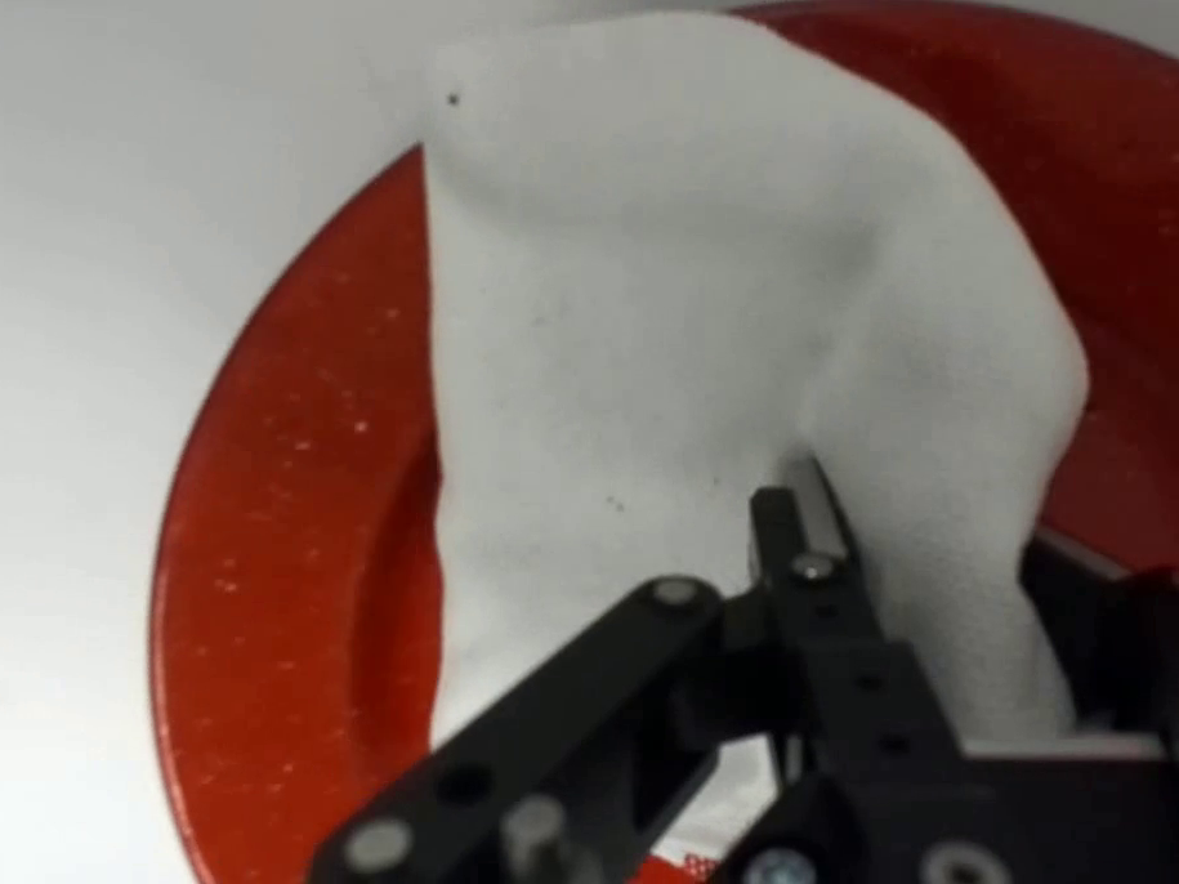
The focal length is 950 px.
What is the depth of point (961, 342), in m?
0.141
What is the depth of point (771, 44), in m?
0.144
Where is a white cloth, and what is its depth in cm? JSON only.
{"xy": [741, 286], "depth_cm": 15.9}
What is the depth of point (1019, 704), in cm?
12.6
